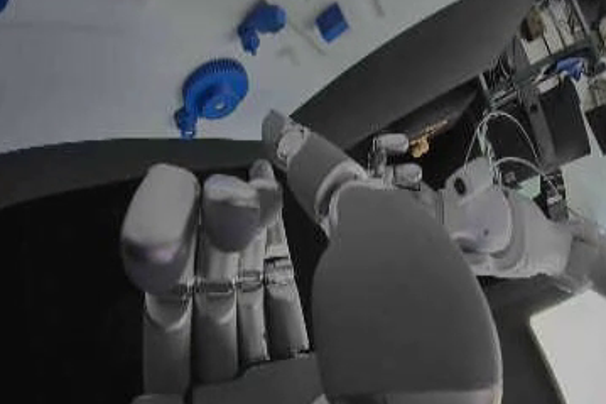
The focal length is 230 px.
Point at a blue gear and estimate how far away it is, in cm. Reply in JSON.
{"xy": [213, 90], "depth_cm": 16.8}
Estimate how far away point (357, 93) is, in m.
0.358
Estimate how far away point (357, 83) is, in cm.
32.3
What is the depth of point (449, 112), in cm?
123.7
